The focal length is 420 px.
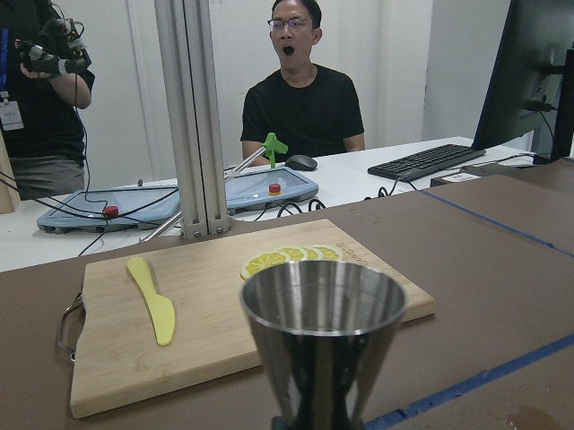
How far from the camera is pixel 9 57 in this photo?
1.263 metres

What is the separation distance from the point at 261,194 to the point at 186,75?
19.78 inches

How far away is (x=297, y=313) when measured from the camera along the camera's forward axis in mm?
146

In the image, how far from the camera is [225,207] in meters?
0.599

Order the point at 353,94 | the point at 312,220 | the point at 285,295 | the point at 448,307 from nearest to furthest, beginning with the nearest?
1. the point at 285,295
2. the point at 448,307
3. the point at 312,220
4. the point at 353,94

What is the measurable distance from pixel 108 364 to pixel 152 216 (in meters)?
0.596

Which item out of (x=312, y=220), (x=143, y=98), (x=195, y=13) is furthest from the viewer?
(x=143, y=98)

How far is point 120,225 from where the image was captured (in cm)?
88.6

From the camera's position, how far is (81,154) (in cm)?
146.4

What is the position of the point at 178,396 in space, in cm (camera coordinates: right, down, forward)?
(-8.6, 14.2, 33.0)

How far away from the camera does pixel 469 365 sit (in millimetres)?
353

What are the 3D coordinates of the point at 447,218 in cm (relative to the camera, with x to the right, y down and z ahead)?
(25.1, 0.1, 65.2)

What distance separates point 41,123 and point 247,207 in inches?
33.22

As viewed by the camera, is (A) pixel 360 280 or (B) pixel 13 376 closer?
(A) pixel 360 280

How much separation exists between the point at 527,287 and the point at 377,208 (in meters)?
0.278

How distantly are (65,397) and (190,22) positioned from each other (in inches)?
16.57

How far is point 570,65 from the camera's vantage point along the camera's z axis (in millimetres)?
967

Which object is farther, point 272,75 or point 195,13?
point 272,75

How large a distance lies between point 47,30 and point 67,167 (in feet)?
1.671

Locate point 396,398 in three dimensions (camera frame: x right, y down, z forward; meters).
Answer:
(0.084, 0.140, 0.321)

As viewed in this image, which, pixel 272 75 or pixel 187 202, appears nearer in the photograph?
pixel 187 202

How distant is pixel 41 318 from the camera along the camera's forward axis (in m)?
0.435

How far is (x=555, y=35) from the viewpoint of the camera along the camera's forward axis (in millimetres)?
971
